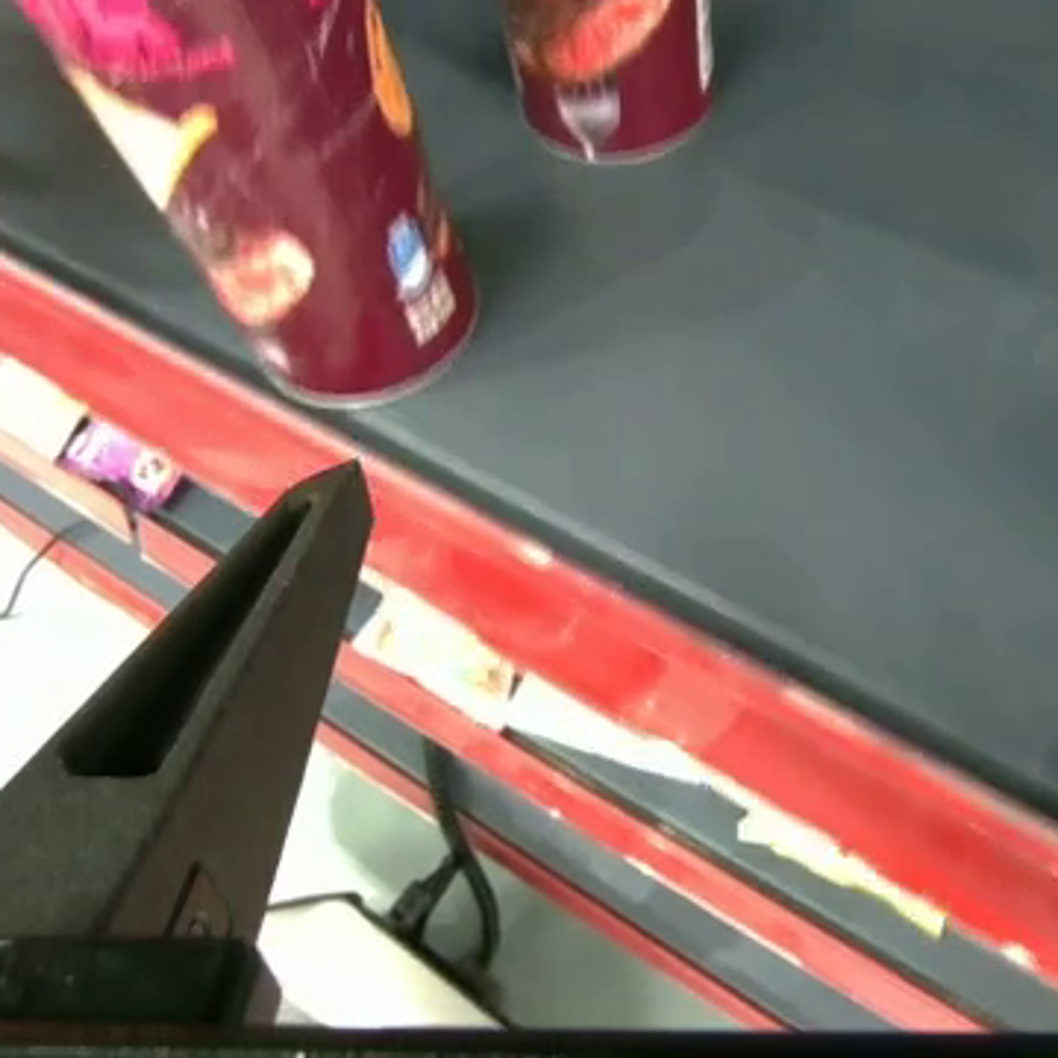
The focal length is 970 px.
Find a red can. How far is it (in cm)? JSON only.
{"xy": [242, 92], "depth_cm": 17.9}
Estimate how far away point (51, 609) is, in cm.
127.5
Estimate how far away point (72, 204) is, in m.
0.323
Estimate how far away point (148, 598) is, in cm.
121.8
